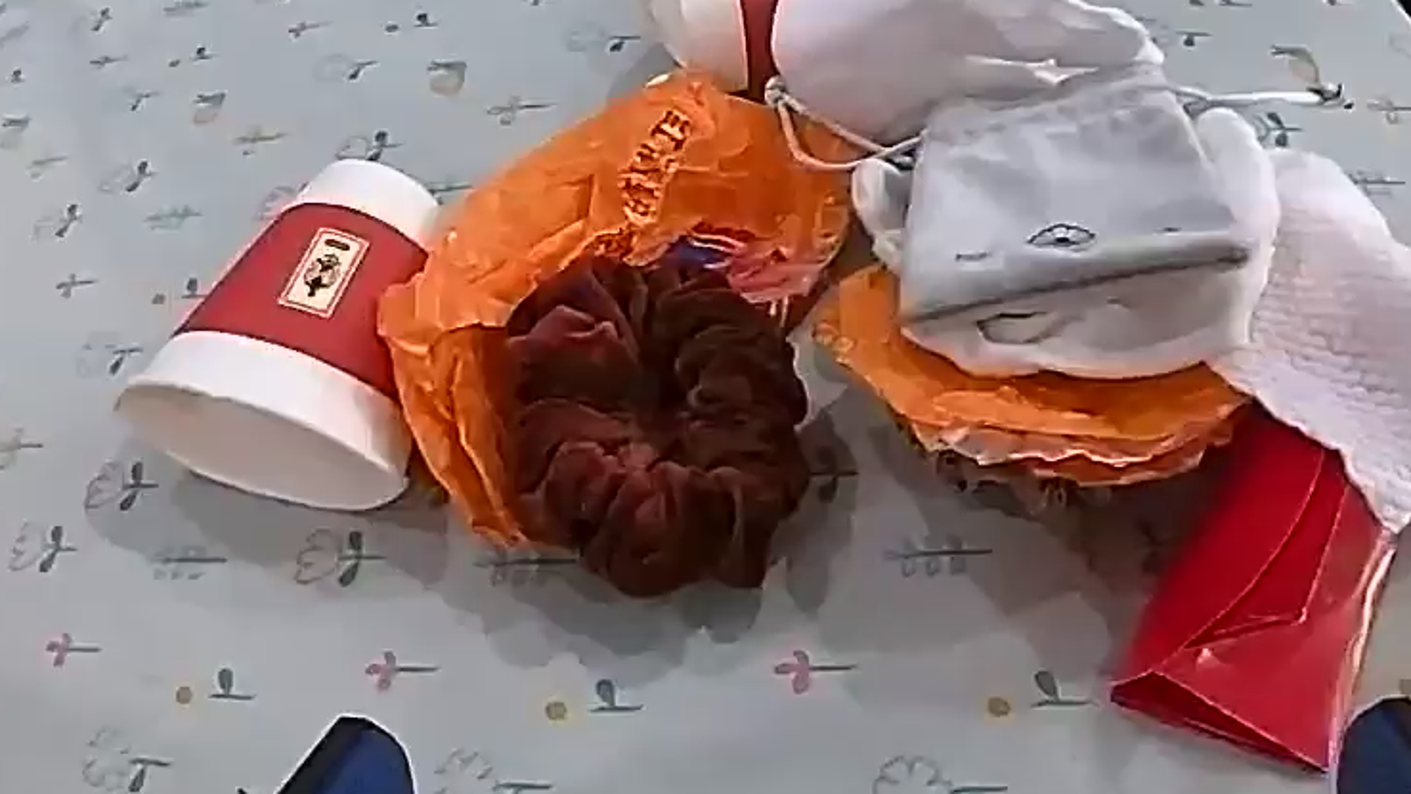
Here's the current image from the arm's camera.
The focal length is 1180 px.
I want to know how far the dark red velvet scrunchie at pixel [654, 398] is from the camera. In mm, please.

Somewhere near 278 millimeters.

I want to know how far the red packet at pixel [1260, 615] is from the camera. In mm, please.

Somewhere near 236 millimeters.

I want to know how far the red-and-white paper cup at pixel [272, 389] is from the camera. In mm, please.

Somewhere near 257 millimeters.

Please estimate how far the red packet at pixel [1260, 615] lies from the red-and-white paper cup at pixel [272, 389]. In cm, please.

The distance is about 23.1 centimeters.

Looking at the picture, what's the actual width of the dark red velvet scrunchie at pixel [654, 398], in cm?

Close to 6.6 centimeters.

